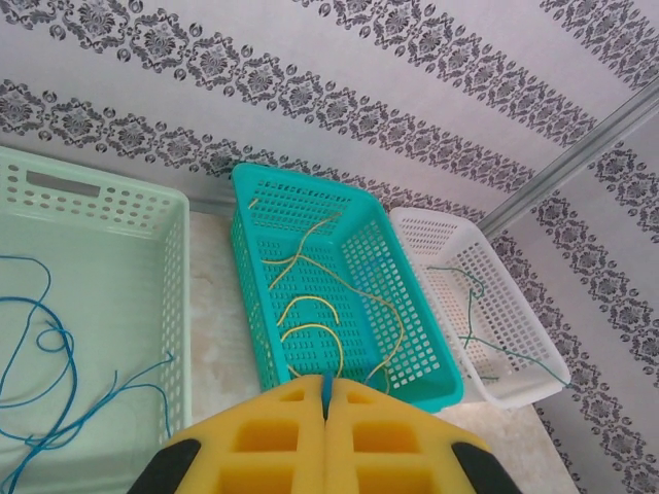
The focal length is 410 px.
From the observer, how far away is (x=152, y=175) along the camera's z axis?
0.569 meters

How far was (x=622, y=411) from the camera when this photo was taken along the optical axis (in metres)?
0.696

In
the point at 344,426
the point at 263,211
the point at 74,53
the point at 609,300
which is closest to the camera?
the point at 344,426

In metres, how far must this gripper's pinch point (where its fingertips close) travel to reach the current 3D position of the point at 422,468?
0.038

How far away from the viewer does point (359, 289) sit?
64.9 cm

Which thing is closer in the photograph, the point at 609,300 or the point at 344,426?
the point at 344,426

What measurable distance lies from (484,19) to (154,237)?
50.2cm

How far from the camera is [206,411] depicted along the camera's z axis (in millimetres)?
429

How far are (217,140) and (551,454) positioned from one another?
2.446ft

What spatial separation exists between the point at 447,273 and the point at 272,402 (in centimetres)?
80.6

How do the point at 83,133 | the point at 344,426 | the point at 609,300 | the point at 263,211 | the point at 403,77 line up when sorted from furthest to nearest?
the point at 609,300
the point at 263,211
the point at 403,77
the point at 83,133
the point at 344,426

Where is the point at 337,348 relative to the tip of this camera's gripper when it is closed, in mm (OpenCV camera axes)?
(20, 104, 478)

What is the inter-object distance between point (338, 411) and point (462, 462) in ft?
0.077

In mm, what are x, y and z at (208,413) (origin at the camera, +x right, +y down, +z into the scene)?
(-122, 174, 429)

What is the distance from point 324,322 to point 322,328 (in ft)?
0.037

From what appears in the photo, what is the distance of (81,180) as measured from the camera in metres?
0.428

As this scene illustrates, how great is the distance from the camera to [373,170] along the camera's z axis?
691 millimetres

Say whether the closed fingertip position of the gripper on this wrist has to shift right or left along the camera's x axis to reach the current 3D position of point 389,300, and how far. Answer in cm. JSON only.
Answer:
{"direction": "right", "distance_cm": 9.9}

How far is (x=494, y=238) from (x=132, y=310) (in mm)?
779

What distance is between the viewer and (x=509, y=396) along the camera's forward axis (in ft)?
1.849

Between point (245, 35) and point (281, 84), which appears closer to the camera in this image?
point (245, 35)

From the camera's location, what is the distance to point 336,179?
0.683 meters

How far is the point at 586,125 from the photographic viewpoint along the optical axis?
0.743 m

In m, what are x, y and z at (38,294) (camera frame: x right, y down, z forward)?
(-0.287, 0.045, 0.405)

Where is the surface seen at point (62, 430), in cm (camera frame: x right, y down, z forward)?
(-22.7, 15.7, 34.9)

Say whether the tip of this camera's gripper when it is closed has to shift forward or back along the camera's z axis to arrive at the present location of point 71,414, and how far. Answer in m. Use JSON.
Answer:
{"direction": "forward", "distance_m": 0.268}

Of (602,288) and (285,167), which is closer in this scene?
(285,167)
